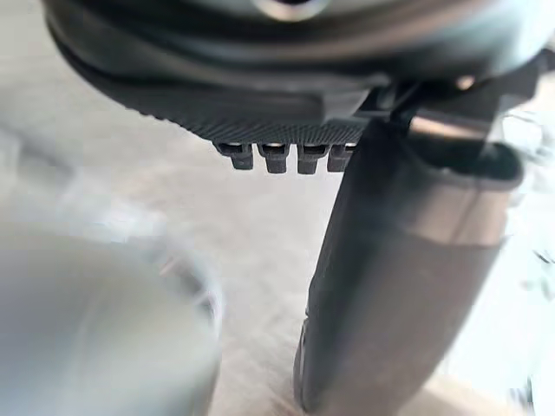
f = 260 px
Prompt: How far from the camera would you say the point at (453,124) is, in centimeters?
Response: 4 cm

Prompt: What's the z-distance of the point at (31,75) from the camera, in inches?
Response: 17 in

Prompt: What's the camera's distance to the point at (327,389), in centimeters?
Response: 7 cm

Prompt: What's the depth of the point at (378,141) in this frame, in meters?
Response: 0.04 m

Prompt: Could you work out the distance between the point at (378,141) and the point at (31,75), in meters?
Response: 0.65 m

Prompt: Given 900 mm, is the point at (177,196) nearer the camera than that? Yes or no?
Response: Yes

